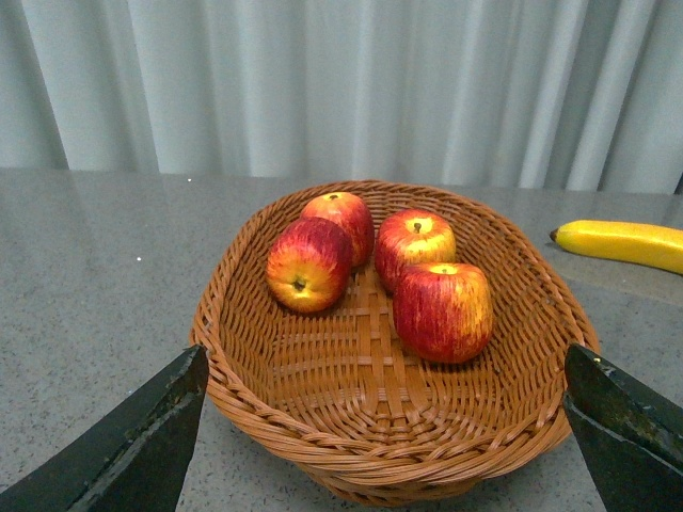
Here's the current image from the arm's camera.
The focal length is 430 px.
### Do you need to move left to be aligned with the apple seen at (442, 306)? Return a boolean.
False

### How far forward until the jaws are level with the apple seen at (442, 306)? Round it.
0.13m.

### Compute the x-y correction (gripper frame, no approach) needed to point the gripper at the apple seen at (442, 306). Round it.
0.05m to the right / 0.08m down.

